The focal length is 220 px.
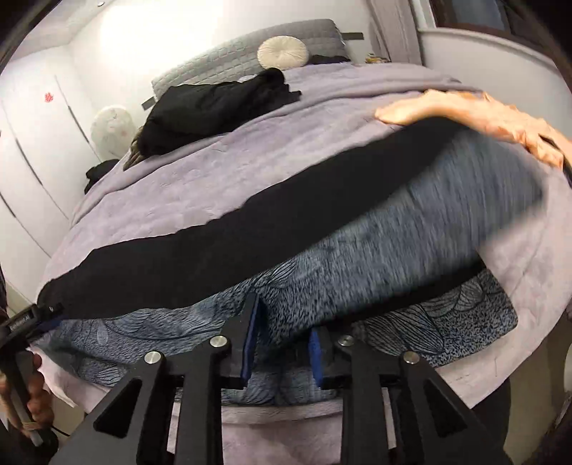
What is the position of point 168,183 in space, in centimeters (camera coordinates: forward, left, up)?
(37.9, 22.1, 11.4)

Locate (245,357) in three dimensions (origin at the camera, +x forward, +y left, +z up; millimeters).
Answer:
(69, 13, -40)

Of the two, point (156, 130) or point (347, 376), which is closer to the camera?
point (347, 376)

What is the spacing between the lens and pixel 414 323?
10.8cm

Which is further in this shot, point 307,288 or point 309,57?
point 309,57

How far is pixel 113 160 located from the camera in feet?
4.575

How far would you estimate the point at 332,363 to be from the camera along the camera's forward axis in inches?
2.68

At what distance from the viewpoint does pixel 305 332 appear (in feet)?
0.320

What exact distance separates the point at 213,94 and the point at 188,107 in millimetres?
72

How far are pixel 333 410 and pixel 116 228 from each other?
443mm

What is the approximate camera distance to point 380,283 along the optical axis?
99 mm

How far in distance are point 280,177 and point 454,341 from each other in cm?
26.0

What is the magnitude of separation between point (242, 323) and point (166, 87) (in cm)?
206.2

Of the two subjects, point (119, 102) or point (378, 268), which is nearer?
point (378, 268)

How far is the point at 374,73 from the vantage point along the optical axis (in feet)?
1.855

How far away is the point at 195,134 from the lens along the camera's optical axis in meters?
0.450

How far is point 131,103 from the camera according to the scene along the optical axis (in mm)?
1449
